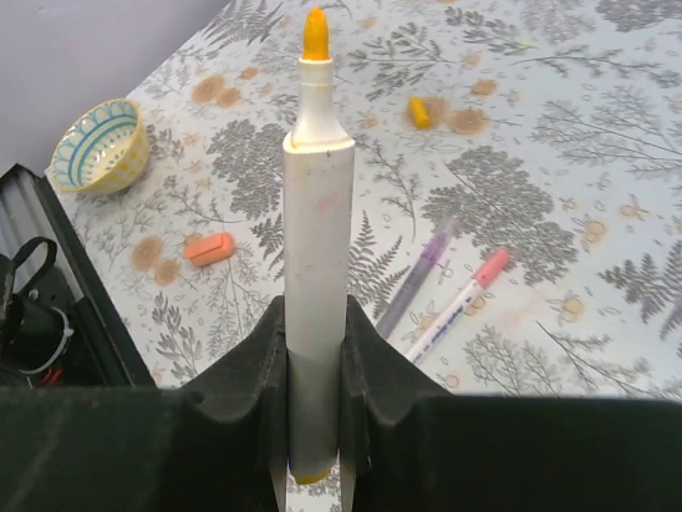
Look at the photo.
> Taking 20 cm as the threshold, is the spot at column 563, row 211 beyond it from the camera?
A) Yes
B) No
A
